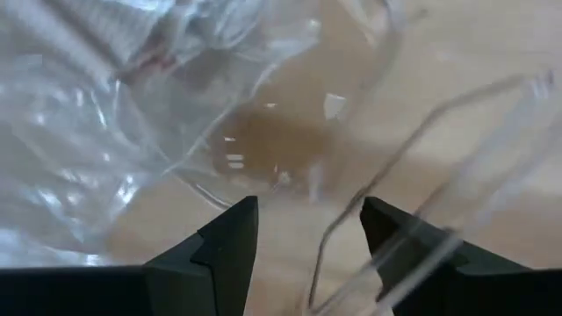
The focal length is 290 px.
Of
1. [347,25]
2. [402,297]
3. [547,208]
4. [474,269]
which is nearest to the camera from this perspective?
[474,269]

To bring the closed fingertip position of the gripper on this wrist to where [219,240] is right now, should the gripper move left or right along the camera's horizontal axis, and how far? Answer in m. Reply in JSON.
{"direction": "left", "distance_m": 0.027}

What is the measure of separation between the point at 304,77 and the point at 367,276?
0.416 ft

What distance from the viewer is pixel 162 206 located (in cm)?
16.8

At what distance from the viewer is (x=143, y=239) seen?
0.566 feet

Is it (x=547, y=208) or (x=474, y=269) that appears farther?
(x=547, y=208)

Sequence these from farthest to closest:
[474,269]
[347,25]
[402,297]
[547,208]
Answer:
[547,208] > [347,25] > [402,297] > [474,269]

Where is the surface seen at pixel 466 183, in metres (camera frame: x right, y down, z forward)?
(0.105, 0.014, 0.163)

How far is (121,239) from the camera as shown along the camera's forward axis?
0.173 metres

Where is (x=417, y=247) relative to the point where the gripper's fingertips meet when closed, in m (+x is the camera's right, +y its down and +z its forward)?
(0.022, 0.003, -0.040)

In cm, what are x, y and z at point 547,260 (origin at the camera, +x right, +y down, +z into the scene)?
(16.1, 6.2, 17.3)

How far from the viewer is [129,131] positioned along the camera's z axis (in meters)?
0.158

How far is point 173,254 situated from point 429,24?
0.515 feet

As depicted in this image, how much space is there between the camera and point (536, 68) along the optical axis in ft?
0.487

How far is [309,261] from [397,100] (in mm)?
107

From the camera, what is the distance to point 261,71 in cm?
15.0

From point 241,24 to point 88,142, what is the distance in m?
0.109

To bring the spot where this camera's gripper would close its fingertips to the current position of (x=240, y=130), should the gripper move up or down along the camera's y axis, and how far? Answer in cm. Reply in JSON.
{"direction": "up", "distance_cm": 3.5}

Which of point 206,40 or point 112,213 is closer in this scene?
point 206,40

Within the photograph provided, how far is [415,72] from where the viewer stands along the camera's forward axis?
5.89 inches

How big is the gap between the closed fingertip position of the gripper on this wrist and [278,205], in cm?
6.0

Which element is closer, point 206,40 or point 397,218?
point 397,218

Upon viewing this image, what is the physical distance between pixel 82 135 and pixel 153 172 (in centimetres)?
4.4

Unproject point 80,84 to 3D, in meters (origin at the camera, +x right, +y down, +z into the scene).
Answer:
(-0.112, -0.041, 0.153)

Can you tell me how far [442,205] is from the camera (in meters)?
0.166

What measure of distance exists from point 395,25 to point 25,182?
0.741ft

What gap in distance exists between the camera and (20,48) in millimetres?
149
